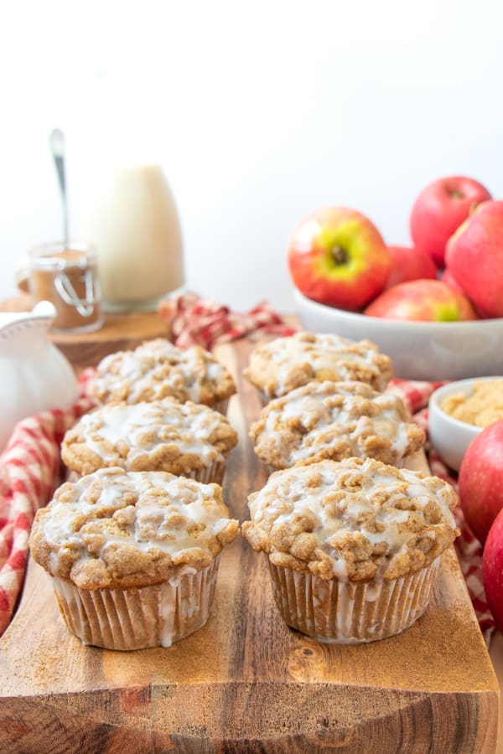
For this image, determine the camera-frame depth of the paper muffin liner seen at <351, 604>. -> 23.7 in from the camera.
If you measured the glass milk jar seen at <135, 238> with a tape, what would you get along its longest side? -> My estimate is 4.0 in.
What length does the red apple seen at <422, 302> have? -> I'd guess 2.5 in.
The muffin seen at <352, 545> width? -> Around 3.3 in, I'd say.
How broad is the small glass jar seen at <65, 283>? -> 1.9 in or so.
